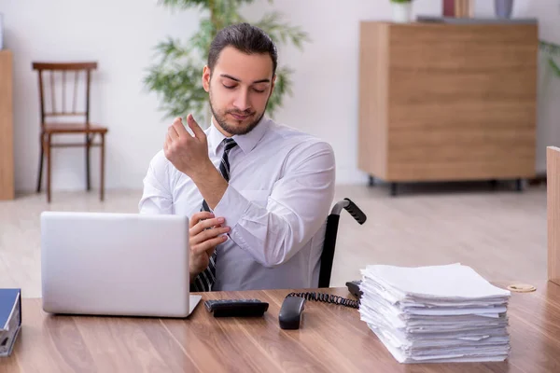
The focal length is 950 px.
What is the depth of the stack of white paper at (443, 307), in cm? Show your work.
Endpoints: (359, 312), (507, 311)
Physical size ≈ 27.2 cm
Apparent size = sqrt((507 - 359)^2 + (312 - 311)^2) = 148 px
Depth = focal length * physical size / apparent size = 950 * 27.2 / 148 = 174.6 cm
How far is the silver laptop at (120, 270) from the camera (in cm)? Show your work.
Endpoints: (40, 261), (188, 266)
Physical size ≈ 29.9 cm
Apparent size = sqrt((188 - 40)^2 + (266 - 261)^2) = 148 px
Depth = focal length * physical size / apparent size = 950 * 29.9 / 148 = 191.9 cm
